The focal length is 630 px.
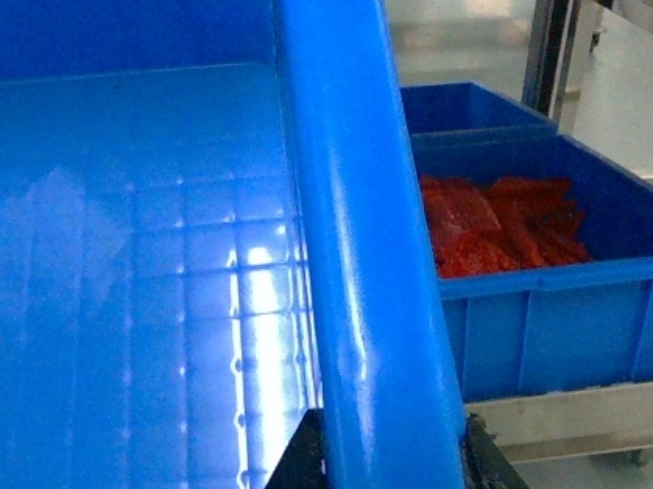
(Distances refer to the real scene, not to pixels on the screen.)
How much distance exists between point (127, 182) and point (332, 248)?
0.203 metres

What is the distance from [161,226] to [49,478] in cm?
10.6

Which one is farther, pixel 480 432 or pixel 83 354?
pixel 83 354

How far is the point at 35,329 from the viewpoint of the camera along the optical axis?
245 mm

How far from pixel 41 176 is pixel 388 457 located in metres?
0.241

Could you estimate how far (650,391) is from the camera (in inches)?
28.43

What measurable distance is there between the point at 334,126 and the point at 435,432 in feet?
0.154

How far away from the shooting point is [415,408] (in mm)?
77

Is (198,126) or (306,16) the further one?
(198,126)

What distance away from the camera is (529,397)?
2.346 ft

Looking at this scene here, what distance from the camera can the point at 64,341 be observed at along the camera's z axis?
0.797 ft

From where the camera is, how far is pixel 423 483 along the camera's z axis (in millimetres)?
72

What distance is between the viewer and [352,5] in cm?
10.1

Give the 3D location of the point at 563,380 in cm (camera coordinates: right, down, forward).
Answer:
(27.6, 15.9, 72.1)

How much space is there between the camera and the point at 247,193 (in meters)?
0.271

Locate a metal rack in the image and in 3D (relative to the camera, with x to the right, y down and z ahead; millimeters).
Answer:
(624, 405), at (351, 191, 727)

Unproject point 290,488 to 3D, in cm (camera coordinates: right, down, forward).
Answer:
(-0.4, 3.0, 7.5)
